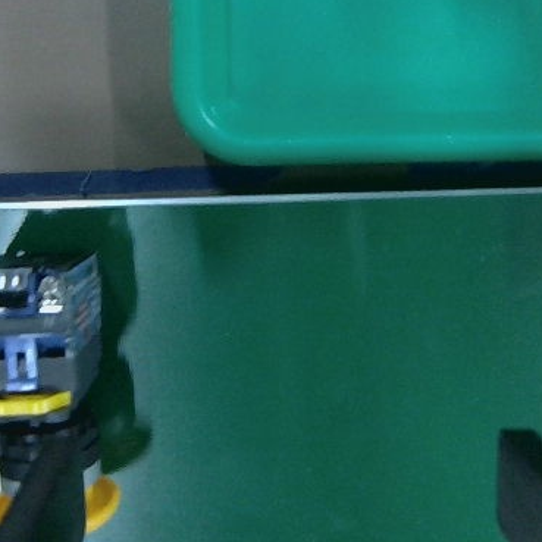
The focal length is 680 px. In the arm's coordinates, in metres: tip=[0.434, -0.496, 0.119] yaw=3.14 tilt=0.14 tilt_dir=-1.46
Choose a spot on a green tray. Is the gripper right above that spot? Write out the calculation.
Green tray: at (331, 44)
Where the gripper would land: (276, 391)
Error right in the image ≈ 0.027 m
Error up in the image ≈ 0.124 m
Image right, in the arm's axes = (cos(yaw), sin(yaw)) = (cos(3.14), sin(3.14)) = (-1.000, 0.002)
Image up, in the arm's axes = (-sin(yaw), cos(yaw)) = (-0.002, -1.000)
Move = error right × image right + error up × image up = 0.027 × (-1.000, 0.002) + 0.124 × (-0.002, -1.000) = (-0.027, -0.124) m
Target = tip + move = (0.434, -0.496) + (-0.027, -0.124) = (0.407, -0.620) m
Length of the move = √((-0.027)² + (-0.124)²) = 0.127 m
Lined up (within 0.02 m)? 0.127 ≥ 0.02, so no
